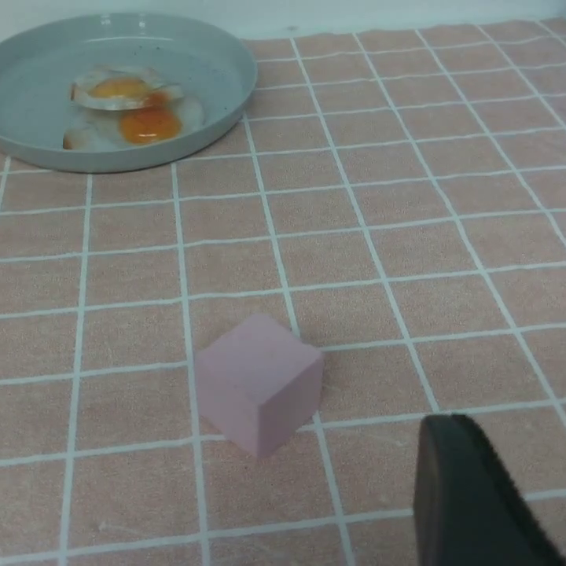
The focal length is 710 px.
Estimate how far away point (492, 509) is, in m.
0.088
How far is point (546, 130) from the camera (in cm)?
43.3
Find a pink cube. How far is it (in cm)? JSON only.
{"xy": [258, 380], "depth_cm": 25.2}
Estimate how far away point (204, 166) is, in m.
0.413
